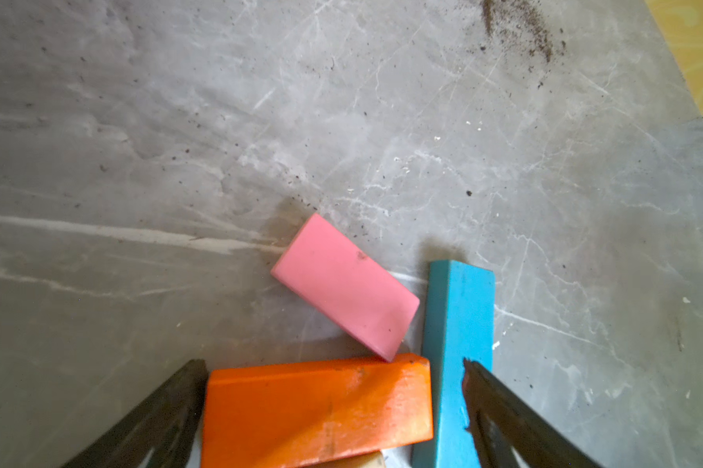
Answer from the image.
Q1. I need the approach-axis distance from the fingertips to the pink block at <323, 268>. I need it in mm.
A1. 25 mm.

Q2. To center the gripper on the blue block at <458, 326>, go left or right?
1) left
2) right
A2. 2) right

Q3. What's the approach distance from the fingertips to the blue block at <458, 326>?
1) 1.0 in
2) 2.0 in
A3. 1) 1.0 in

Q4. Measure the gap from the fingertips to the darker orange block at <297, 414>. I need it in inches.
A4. 0.6 in.

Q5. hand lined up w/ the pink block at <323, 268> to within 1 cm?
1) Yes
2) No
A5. 2) No

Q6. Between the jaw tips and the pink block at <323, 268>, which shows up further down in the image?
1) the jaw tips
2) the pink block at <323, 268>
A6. 1) the jaw tips

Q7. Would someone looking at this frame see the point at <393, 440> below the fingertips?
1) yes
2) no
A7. 1) yes

